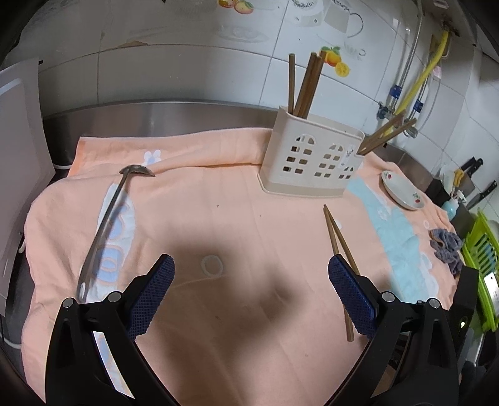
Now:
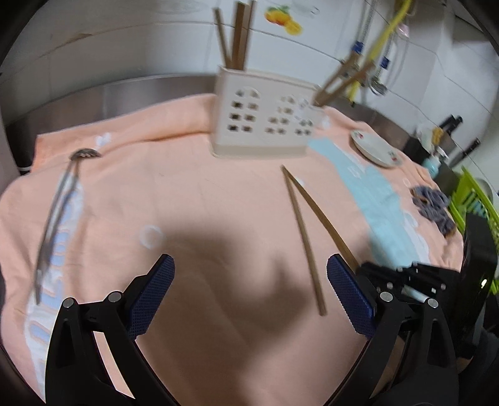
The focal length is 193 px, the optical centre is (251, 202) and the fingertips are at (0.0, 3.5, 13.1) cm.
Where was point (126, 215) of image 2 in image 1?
[184, 242]
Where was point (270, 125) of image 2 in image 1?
[319, 170]
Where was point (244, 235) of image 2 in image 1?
[291, 270]
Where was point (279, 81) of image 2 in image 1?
[334, 131]
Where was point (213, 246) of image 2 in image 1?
[267, 279]
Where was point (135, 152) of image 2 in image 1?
[188, 176]
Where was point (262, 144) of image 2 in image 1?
[309, 185]
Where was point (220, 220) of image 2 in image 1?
[273, 257]
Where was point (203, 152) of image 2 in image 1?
[255, 186]
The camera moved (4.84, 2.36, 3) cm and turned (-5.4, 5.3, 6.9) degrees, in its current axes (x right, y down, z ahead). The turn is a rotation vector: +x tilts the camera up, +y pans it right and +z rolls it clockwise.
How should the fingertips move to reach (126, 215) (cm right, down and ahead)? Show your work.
Match in image 1: (184, 242)
Lens distortion: too large to triangulate
Estimated depth ≈ 19.0 cm
Right of the camera ≈ -14.5 cm
Down from the camera ≈ 1.5 cm
Offset = (right, down, depth) − fingertips = (-14.5, 1.5, 19.0) − (0.0, 3.5, 13.1) = (-14.5, -2.0, 5.9) cm
If I closed now, would that point be between the fingertips? no
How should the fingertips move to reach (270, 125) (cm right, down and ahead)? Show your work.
Match in image 1: (319, 170)
Lens distortion: too large to triangulate
Estimated depth ≈ 28.9 cm
Right of the camera ≈ 3.1 cm
Down from the camera ≈ -12.2 cm
Offset = (right, down, depth) − fingertips = (3.1, -12.2, 28.9) − (0.0, 3.5, 13.1) = (3.1, -15.7, 15.8) cm
If I closed now, would that point be between the fingertips? no
